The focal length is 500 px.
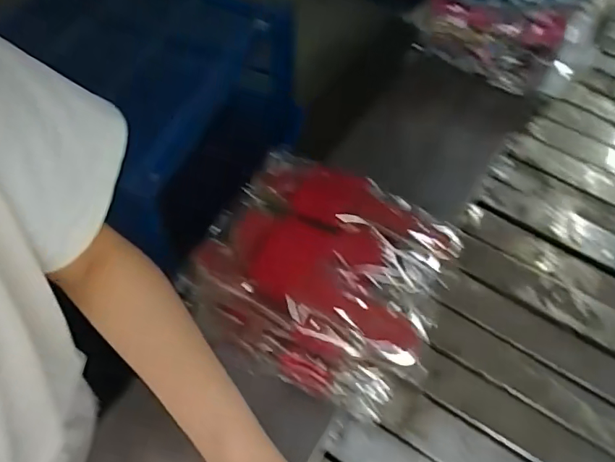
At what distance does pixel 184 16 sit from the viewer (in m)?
1.12

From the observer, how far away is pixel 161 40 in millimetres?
1151

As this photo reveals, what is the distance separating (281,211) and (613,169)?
26.15 inches

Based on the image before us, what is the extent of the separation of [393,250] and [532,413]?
305mm

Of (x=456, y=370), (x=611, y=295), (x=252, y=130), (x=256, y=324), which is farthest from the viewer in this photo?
(x=252, y=130)

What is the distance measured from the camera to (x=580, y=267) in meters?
0.78

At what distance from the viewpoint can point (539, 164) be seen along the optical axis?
2.937ft

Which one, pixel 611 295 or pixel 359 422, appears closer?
pixel 359 422

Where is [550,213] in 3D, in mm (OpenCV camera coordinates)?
(394, -29, 817)

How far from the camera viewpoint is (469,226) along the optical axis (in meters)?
0.81

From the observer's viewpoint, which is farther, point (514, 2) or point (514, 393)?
point (514, 2)

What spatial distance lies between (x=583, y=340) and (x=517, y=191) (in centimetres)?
25.9

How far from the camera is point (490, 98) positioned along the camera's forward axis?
98.8 centimetres

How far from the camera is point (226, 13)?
109.2cm

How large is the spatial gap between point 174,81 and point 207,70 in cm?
8.1

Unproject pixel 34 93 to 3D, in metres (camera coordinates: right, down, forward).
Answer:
(-0.153, -0.077, 0.282)

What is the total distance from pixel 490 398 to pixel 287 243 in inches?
13.62

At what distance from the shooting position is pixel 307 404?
635 millimetres

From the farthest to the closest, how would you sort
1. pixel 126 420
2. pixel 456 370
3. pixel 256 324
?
pixel 456 370 > pixel 126 420 > pixel 256 324

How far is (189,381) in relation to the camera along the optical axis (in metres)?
0.34

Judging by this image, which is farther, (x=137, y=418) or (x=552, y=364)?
(x=552, y=364)

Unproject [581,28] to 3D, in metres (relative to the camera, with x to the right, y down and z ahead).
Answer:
(0.449, -0.331, 0.823)

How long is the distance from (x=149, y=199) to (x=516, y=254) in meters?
0.56
